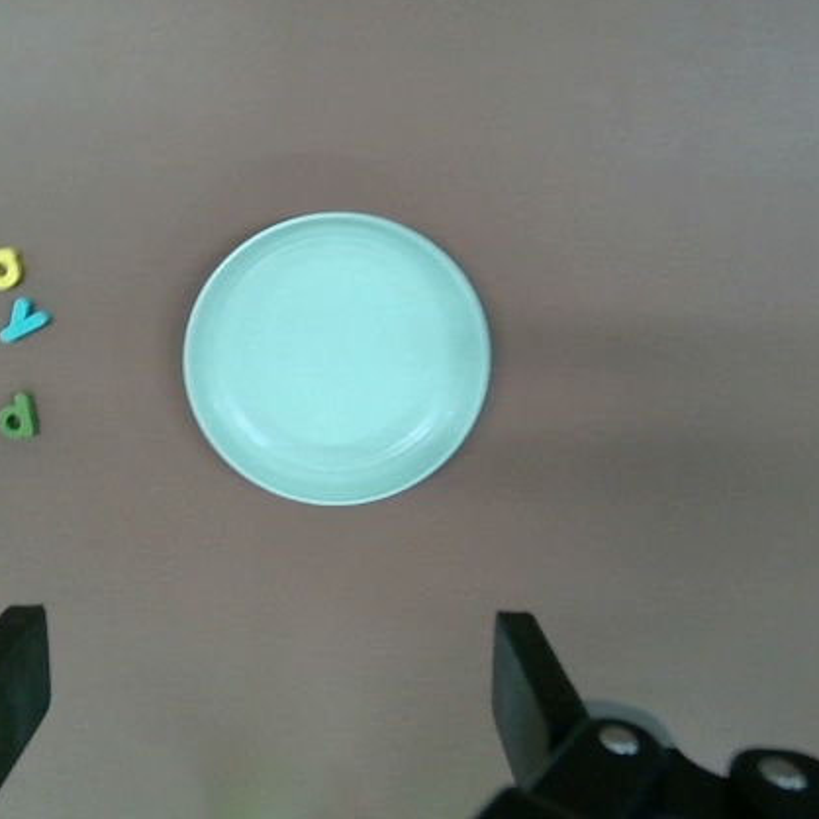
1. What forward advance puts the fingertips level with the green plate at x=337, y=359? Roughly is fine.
The approach-axis offset between the TCP and the green plate at x=337, y=359 is 35 cm.
